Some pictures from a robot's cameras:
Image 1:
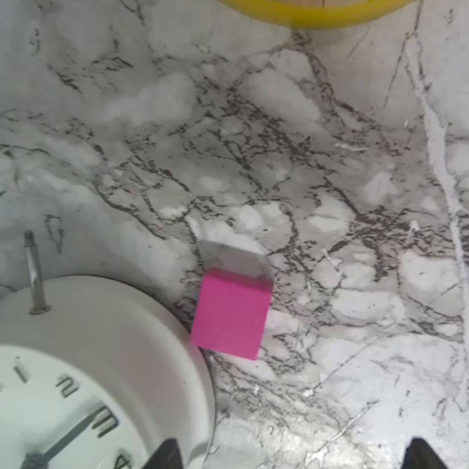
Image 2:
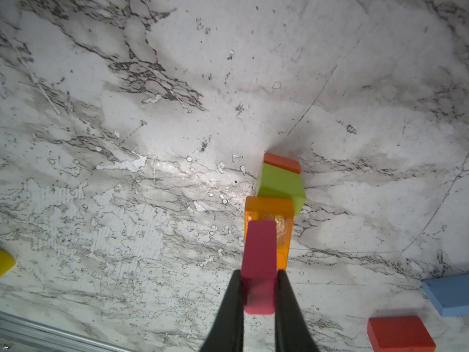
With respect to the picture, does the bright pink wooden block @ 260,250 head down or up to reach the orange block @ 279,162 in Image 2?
Up.
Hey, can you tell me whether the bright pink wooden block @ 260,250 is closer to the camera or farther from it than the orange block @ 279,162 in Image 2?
Closer.
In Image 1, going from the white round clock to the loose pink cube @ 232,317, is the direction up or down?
Up.
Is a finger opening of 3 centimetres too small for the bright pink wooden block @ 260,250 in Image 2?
No.
